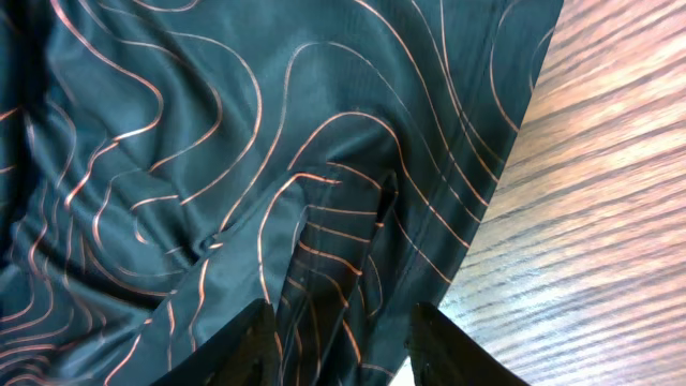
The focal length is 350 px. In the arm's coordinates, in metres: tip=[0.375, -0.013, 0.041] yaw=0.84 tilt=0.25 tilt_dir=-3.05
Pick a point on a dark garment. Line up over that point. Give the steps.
Dark garment: at (255, 145)
Where the gripper would land: (358, 258)
Error right in the picture ≈ -0.044 m
Error up in the picture ≈ 0.040 m
Picture right, in the arm's axes = (cos(yaw), sin(yaw)) = (cos(0.84), sin(0.84)) = (0.667, 0.745)
Picture up, in the arm's axes = (-sin(yaw), cos(yaw)) = (-0.745, 0.667)
Move = error right * picture right + error up * picture up = -0.044 * (0.667, 0.745) + 0.040 * (-0.745, 0.667) = (-0.059, -0.006) m
Goal = tip + move = (0.375, -0.013) + (-0.059, -0.006) = (0.316, -0.019) m
Distance to move = sqrt((-0.059)^2 + (-0.006)^2) = 0.059 m
Lined up before the move (within 0.02 m)? 0.059 >= 0.02, so no
